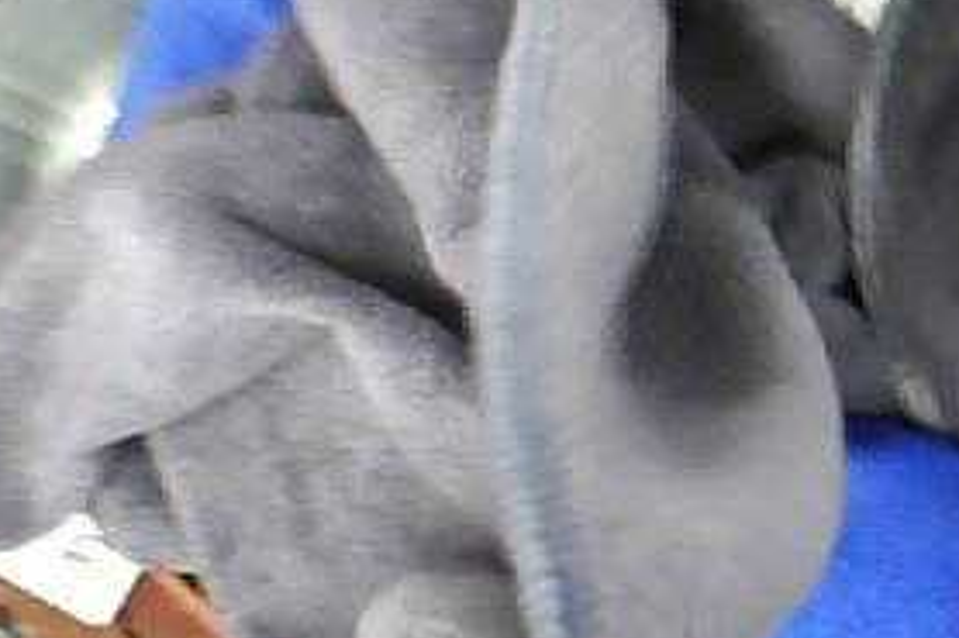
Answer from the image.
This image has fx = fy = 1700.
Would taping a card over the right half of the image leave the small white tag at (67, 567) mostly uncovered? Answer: yes
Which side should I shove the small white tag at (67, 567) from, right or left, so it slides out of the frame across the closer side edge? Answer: right
